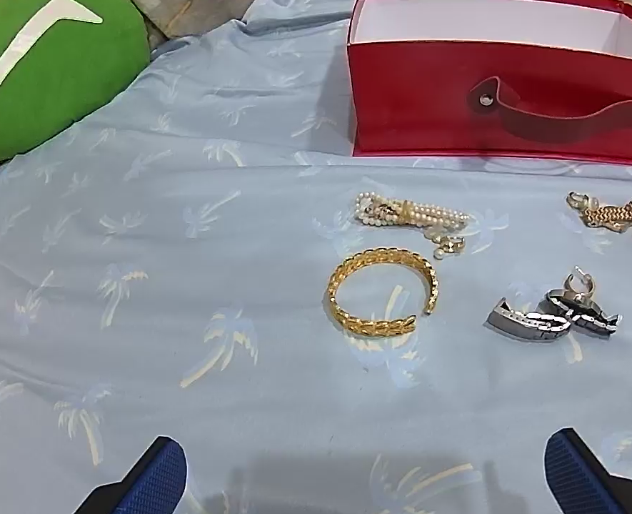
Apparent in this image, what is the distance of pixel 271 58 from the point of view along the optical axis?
1.718 feet

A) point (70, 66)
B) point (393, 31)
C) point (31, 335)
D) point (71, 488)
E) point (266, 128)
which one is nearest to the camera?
point (71, 488)

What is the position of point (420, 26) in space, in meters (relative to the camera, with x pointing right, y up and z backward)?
(0.117, 0.280, -0.466)

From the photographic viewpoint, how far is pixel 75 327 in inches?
10.21

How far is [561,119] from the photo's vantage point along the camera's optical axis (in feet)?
0.810

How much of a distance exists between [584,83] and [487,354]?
8.48 inches

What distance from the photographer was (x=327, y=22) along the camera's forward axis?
1.853 ft

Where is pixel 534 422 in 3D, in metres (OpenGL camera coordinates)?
(0.096, -0.071, -0.166)

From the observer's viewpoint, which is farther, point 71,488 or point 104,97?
point 104,97

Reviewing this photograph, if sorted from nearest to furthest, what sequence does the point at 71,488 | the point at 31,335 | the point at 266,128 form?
the point at 71,488 → the point at 31,335 → the point at 266,128

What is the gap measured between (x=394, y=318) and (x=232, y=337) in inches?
3.41

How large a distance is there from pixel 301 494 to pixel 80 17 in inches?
27.04

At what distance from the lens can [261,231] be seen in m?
0.290

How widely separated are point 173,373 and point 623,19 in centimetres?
59.4

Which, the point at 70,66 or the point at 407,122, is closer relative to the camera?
the point at 407,122

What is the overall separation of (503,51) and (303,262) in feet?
0.643

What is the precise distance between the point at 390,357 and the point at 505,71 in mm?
213

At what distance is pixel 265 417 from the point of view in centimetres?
19.4

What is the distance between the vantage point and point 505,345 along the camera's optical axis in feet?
0.648

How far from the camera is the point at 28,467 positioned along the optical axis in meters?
0.188

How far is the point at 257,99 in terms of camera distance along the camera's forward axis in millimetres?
454

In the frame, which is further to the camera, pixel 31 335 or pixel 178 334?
pixel 31 335

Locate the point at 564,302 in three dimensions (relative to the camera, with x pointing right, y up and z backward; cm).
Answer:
(12.6, -2.1, -19.8)
